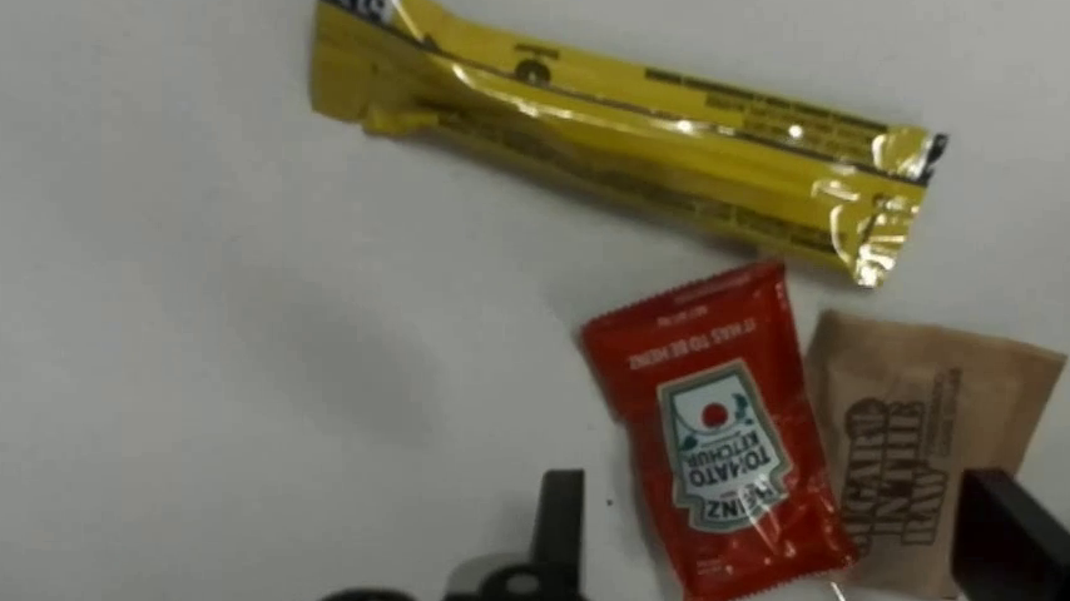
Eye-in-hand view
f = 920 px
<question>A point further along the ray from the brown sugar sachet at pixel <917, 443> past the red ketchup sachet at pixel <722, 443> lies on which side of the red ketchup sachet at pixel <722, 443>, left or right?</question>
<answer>Left</answer>
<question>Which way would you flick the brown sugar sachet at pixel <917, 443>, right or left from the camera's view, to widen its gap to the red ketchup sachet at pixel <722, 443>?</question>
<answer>Right</answer>
